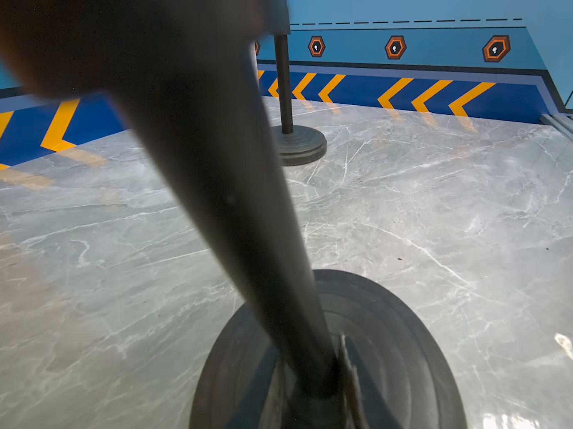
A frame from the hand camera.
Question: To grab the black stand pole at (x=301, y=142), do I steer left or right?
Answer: Easy: left.

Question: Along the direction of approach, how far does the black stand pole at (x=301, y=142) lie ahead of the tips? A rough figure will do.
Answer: Close to 28 centimeters.

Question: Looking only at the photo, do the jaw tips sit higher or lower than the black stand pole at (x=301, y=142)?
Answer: In the photo, the jaw tips appear lower than the black stand pole at (x=301, y=142).

